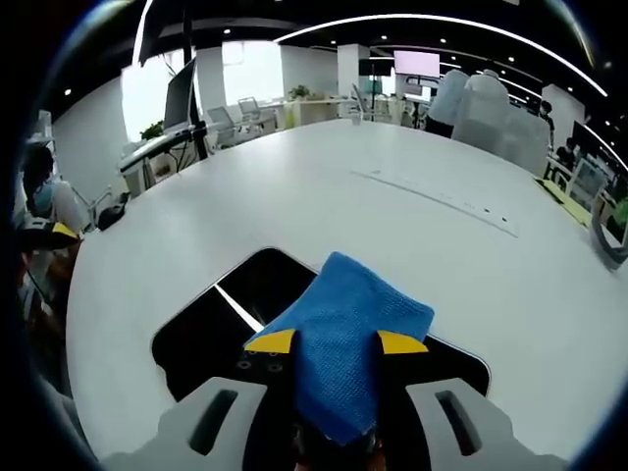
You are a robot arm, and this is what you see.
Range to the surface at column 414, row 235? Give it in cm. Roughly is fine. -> 22 centimeters
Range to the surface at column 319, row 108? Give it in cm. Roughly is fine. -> 347 centimeters
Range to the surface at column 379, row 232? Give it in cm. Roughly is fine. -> 22 centimeters
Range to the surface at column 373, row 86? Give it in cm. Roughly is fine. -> 288 centimeters
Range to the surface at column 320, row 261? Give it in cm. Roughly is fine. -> 19 centimeters
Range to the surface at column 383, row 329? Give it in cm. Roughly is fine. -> 11 centimeters
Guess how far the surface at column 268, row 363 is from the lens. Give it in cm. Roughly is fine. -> 7 centimeters
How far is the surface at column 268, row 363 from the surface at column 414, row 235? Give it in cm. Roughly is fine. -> 20 centimeters
